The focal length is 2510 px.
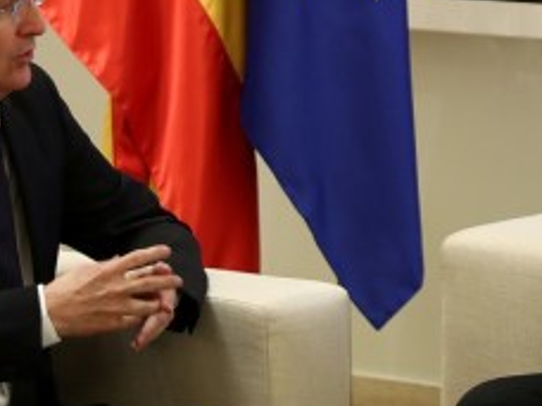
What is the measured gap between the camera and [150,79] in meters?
4.58

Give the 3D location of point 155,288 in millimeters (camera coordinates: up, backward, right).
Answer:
(-120, -3545, -161)

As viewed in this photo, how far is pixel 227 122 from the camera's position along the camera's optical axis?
15.0 feet

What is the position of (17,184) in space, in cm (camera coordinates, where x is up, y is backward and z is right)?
(3, -365, -36)

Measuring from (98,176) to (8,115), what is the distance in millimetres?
205

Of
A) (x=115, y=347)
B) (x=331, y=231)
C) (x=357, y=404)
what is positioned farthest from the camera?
(x=357, y=404)

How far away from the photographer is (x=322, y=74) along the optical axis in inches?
176

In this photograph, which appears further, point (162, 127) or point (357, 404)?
point (357, 404)

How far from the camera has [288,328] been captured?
3605 millimetres

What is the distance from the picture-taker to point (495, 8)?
5051 mm

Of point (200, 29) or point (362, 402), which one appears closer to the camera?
point (200, 29)

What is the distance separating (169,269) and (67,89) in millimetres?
2216

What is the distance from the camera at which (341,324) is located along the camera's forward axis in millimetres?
3705

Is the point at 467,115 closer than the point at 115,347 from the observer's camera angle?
No

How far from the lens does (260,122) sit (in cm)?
451

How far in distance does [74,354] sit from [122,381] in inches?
4.1

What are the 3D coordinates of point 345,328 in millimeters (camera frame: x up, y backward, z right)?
(-186, -3717, 111)

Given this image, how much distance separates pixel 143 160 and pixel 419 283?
0.55 metres

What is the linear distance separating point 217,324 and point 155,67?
1025 millimetres

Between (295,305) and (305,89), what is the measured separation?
2.99 feet

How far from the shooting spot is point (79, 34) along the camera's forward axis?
4.56 m

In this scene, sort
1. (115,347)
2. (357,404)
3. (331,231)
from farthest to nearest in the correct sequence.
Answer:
(357,404) → (331,231) → (115,347)

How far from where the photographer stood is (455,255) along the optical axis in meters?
3.86
